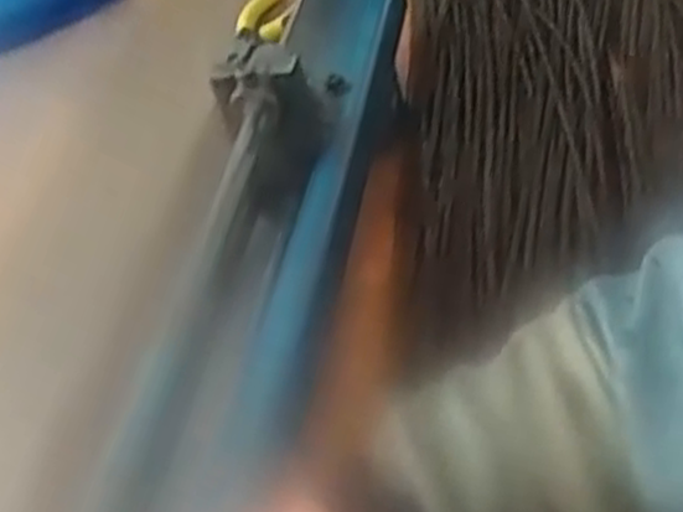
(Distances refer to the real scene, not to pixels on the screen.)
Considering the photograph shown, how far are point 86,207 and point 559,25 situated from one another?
25.01 inches

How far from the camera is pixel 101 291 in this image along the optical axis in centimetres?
124.9

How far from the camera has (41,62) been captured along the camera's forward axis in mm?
1052

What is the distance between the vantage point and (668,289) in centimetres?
31.1

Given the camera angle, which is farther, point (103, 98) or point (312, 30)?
point (103, 98)

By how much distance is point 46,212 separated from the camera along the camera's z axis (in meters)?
1.185

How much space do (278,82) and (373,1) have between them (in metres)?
0.195

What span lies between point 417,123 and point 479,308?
152 millimetres

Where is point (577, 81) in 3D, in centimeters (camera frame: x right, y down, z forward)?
(17.4, -12.9, 69.3)

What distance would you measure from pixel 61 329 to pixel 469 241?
0.755m

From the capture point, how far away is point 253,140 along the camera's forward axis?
60.4cm

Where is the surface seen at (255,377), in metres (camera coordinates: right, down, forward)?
(-0.055, 0.083, 0.714)

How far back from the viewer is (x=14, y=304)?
1260 mm

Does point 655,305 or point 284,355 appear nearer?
point 655,305

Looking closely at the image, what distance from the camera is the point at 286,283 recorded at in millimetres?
675

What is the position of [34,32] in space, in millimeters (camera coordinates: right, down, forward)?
(-298, -225, 1022)

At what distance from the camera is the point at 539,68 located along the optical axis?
28.75 inches

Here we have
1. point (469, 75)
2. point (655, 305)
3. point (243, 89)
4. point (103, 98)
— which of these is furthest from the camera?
point (103, 98)

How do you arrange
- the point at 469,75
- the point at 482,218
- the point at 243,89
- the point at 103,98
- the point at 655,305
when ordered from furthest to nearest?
the point at 103,98 > the point at 469,75 > the point at 482,218 > the point at 243,89 > the point at 655,305

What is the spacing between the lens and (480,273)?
659 millimetres

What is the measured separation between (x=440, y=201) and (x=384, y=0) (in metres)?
0.176

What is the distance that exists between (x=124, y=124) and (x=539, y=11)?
49.6cm
